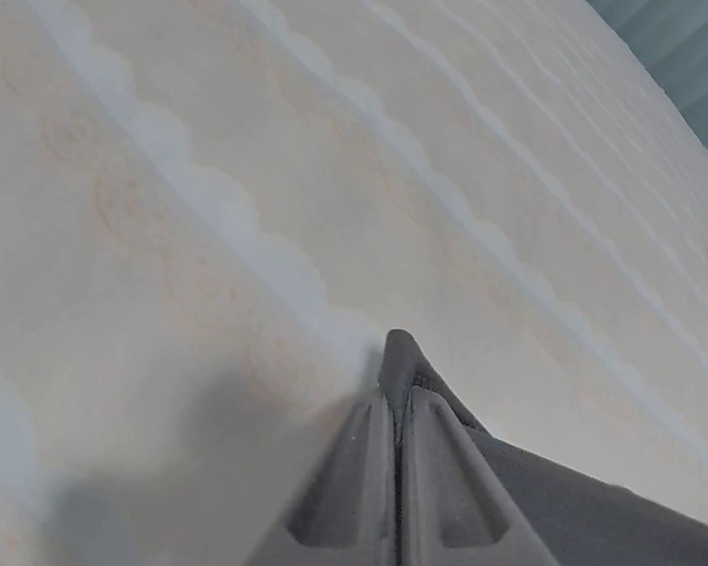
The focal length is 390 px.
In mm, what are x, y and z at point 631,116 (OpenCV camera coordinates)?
(358, -200, 390)

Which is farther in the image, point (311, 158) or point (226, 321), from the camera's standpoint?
point (311, 158)

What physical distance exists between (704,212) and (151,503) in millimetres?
667

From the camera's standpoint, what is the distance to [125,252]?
0.092m

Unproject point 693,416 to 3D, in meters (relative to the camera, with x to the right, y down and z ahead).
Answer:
(0.218, 0.101, 0.200)

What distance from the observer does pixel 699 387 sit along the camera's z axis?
0.714ft

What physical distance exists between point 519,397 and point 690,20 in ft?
4.954

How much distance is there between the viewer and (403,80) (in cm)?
16.7

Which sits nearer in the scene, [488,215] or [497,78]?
[488,215]

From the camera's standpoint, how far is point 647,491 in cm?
15.3

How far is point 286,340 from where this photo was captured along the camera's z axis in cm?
10.5

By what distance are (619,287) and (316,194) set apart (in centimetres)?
18.9

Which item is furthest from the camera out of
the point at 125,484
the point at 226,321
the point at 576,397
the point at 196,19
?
the point at 576,397

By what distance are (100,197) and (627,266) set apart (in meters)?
0.275

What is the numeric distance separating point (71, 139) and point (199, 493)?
0.316ft

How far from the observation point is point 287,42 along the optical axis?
14.0 centimetres

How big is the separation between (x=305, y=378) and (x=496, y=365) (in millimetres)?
72

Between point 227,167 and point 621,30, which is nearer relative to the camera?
point 227,167

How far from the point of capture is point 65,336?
80 millimetres

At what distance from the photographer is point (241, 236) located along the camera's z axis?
108 millimetres

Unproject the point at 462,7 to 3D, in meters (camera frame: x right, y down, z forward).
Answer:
(0.081, -0.208, 0.240)

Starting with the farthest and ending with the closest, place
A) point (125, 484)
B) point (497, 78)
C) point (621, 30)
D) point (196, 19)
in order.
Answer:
point (621, 30) → point (497, 78) → point (196, 19) → point (125, 484)

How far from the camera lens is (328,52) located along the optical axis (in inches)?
5.90
